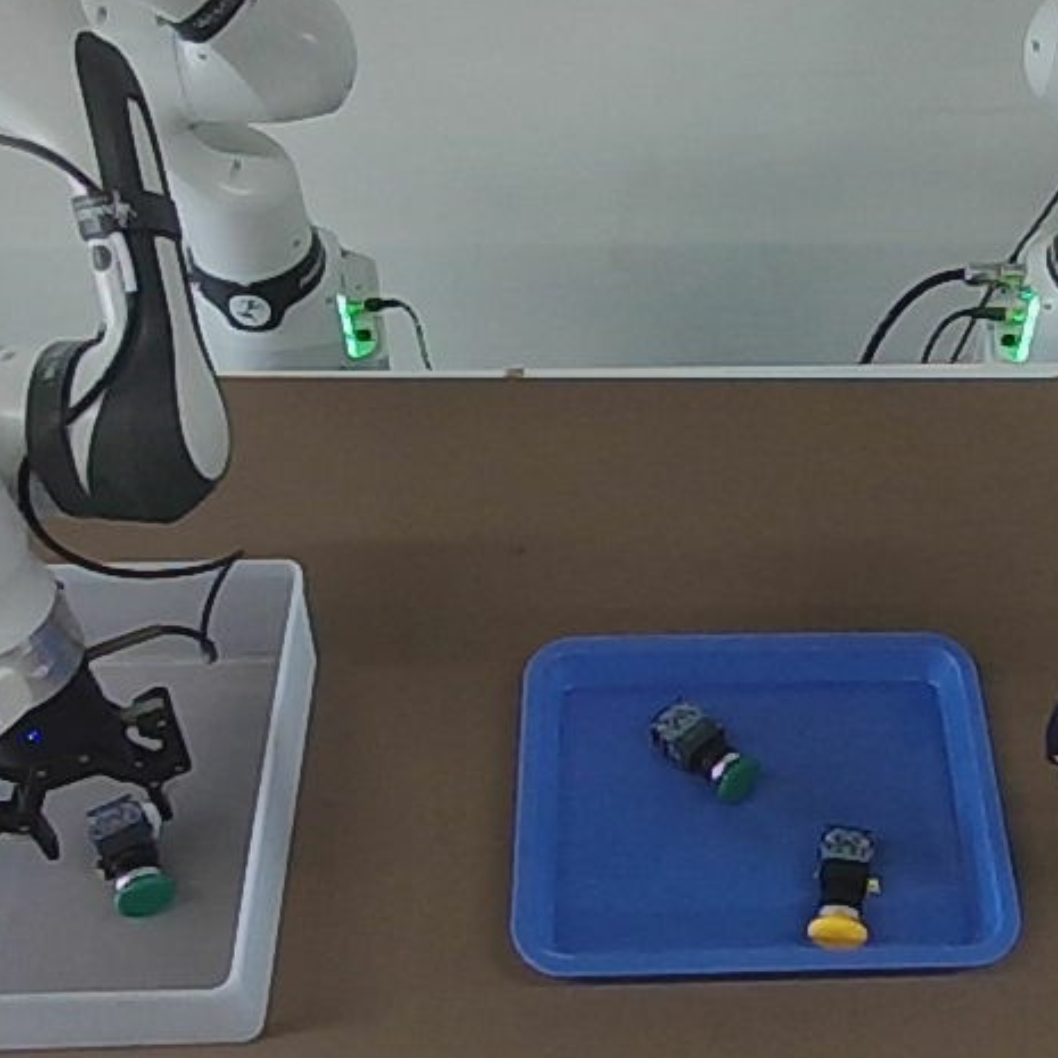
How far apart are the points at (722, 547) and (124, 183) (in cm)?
53.8
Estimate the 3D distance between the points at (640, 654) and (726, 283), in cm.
105.5
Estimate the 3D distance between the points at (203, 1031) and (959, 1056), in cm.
47.6
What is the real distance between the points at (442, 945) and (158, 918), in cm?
18.9
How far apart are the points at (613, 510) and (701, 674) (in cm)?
18.5
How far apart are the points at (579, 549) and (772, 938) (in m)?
0.368
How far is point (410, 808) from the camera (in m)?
0.985
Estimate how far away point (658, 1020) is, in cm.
89.9
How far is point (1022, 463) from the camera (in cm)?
120.0
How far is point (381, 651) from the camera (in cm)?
106.4
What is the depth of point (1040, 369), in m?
1.397
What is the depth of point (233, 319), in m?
1.287
